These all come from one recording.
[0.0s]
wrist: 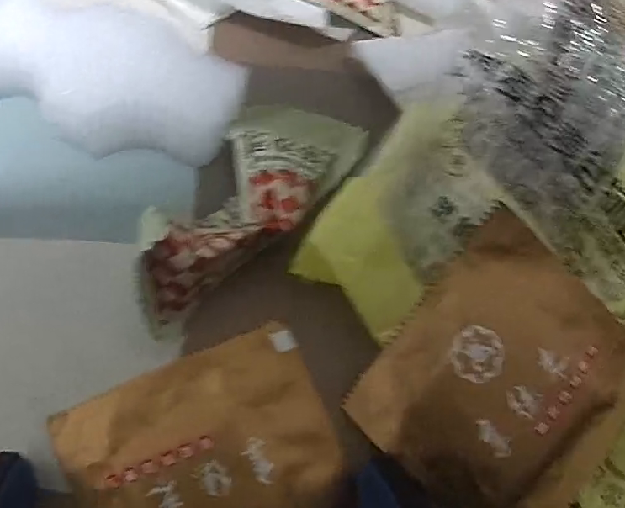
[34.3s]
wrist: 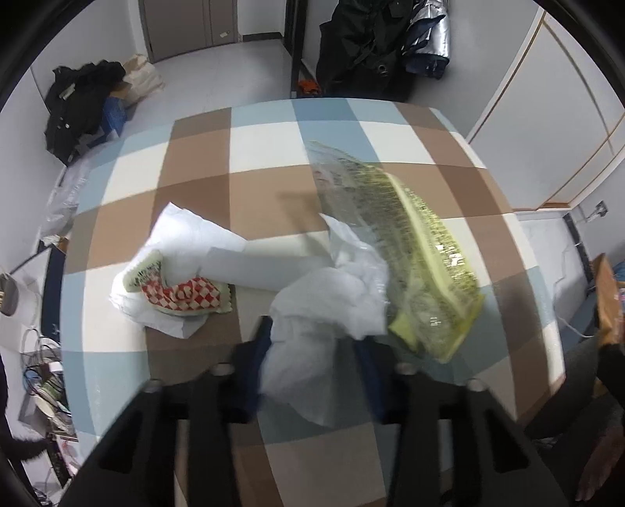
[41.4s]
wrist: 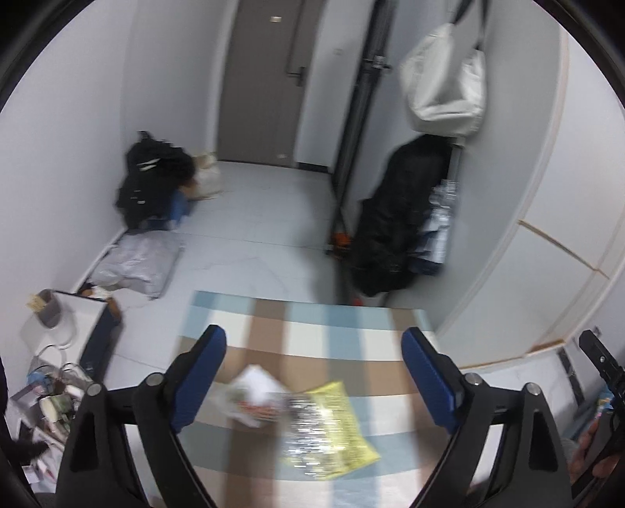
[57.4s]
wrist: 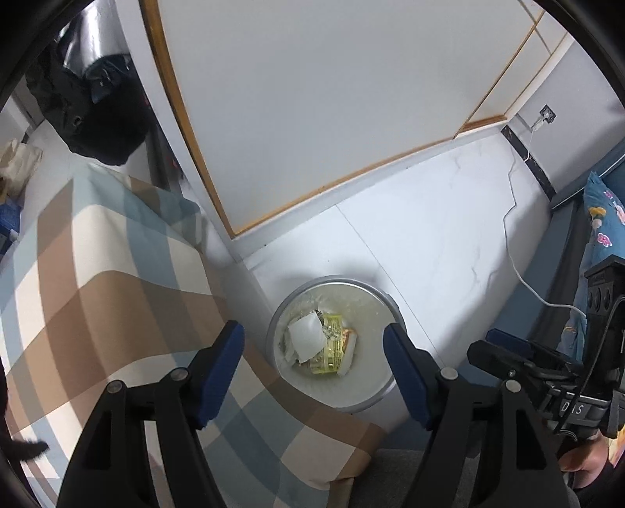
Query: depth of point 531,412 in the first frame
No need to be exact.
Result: That's 4 inches.
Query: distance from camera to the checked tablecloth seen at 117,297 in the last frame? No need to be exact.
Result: 5 inches from the camera.
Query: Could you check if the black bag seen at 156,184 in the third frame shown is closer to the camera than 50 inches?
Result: Yes
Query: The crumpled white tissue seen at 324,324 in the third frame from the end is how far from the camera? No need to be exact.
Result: It's about 4 inches away.
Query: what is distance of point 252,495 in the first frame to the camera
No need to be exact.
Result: I'd estimate 4 inches.
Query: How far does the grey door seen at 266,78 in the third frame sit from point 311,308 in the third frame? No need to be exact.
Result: 91 inches or so.
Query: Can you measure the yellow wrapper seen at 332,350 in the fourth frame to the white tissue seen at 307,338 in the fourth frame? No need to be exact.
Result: They're about 2 inches apart.
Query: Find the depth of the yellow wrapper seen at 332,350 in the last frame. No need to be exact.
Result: The yellow wrapper seen at 332,350 in the last frame sits about 19 inches away.
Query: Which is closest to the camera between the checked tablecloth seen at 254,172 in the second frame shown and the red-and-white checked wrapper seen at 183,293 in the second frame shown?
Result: Pretty sure it's the red-and-white checked wrapper.
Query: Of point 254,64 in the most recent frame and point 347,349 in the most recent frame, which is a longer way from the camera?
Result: That would be point 347,349 in the most recent frame.
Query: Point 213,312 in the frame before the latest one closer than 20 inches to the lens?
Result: Yes
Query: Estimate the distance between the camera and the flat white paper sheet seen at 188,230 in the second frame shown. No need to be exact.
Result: Somewhere near 5 inches.
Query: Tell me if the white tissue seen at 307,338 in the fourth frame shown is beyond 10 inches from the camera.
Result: Yes
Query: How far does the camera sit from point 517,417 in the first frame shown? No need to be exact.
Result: 4 inches, roughly.
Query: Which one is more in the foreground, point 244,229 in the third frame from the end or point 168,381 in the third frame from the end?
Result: That would be point 168,381 in the third frame from the end.
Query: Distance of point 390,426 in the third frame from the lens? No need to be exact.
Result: That's 11 inches.
